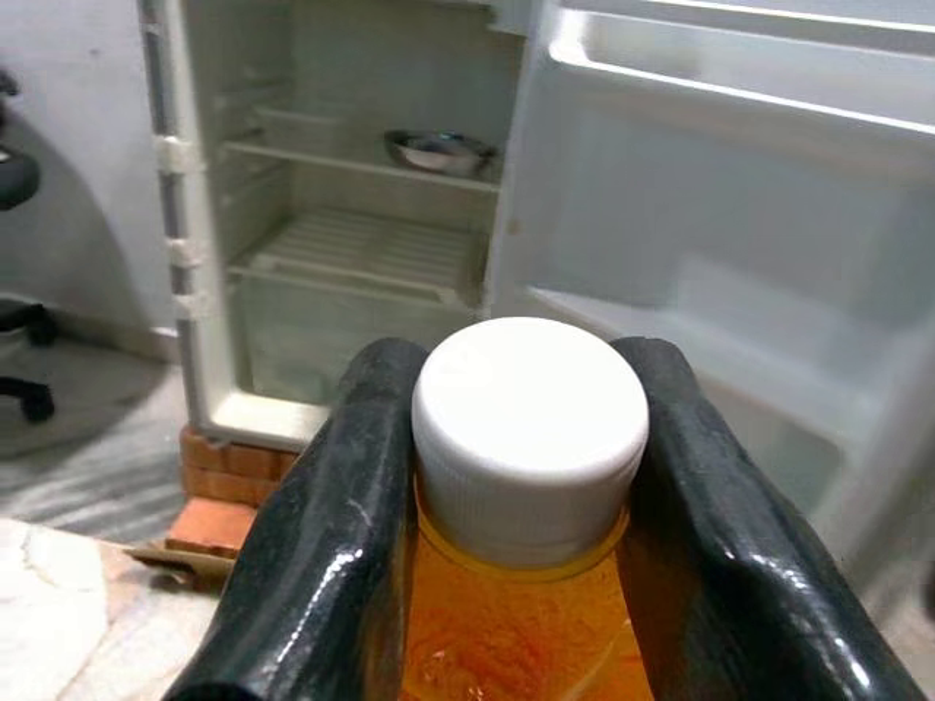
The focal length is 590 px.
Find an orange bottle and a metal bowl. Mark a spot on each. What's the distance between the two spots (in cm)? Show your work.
Orange bottle: pixel (531, 416), depth ~ 6.7 cm
Metal bowl: pixel (433, 152), depth ~ 76.3 cm
Offset across the image ~ 25.8 cm
Depth offset = 76.3 - 6.7 = 69.6 cm
Total distance = sqrt(offset across the image**2 + depth offset**2) = sqrt(25.8**2 + 69.6**2) = 74.2 cm
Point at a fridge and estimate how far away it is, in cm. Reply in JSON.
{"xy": [682, 171], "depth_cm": 48.5}
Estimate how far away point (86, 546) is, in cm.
95.4
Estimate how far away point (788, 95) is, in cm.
38.7
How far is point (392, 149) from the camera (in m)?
0.790
